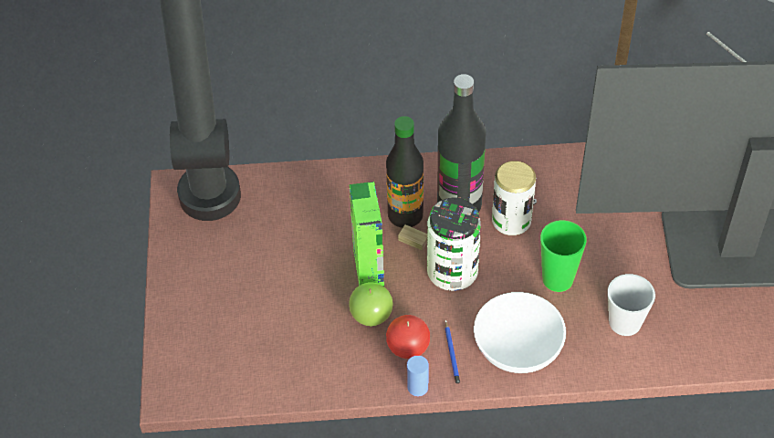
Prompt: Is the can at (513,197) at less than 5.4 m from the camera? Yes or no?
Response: Yes

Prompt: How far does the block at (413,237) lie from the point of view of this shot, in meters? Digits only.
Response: 2.26

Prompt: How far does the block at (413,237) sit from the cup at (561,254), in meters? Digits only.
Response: 0.25

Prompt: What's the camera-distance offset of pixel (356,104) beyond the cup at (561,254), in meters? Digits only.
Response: 1.13

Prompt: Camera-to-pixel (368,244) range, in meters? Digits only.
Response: 2.12

